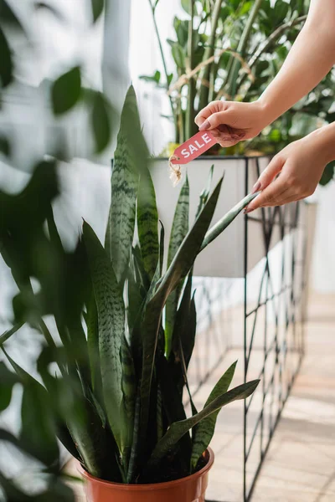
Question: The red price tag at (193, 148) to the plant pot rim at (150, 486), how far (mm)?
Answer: I'd say 510mm.

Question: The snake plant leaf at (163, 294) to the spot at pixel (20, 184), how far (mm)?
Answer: I'd say 610mm.

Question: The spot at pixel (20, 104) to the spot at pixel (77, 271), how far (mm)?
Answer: I'd say 126mm.

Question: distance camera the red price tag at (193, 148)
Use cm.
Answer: Close to 134.4cm.

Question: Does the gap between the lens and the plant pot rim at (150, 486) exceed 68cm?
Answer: yes

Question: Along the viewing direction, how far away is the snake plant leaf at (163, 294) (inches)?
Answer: 48.7in, roughly.

